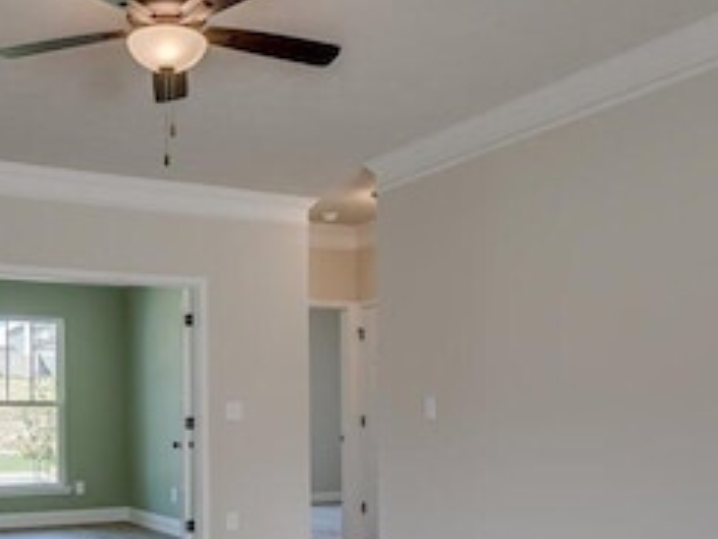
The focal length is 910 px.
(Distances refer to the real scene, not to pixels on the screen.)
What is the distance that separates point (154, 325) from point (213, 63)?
16.0 feet

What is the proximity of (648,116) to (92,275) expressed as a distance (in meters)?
3.44

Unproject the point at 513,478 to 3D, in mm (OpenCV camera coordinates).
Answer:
(787, 1115, 4922)

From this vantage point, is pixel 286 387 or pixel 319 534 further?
pixel 319 534

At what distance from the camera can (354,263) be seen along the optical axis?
825 centimetres

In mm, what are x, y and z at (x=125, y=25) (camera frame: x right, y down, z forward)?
(-971, -987, 3772)

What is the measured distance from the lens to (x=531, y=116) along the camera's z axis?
502cm

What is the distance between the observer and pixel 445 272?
5.53 metres

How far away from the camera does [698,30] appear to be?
4.20 metres

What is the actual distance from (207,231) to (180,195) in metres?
0.32

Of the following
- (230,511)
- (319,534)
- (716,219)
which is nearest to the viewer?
(716,219)

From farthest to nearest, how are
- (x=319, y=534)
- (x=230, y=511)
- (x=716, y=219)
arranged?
(x=319, y=534) → (x=230, y=511) → (x=716, y=219)

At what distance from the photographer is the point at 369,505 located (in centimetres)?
771

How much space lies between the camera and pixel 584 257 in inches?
186

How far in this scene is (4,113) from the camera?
4659 millimetres

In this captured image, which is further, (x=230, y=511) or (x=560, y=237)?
(x=230, y=511)

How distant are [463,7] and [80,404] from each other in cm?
635

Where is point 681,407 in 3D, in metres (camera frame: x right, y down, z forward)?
(1.35, 0.62, 4.19)

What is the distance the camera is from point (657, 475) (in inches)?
167

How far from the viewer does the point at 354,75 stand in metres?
4.49

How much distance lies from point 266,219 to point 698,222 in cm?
327

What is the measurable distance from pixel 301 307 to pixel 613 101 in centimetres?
287

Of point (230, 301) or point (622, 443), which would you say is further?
point (230, 301)
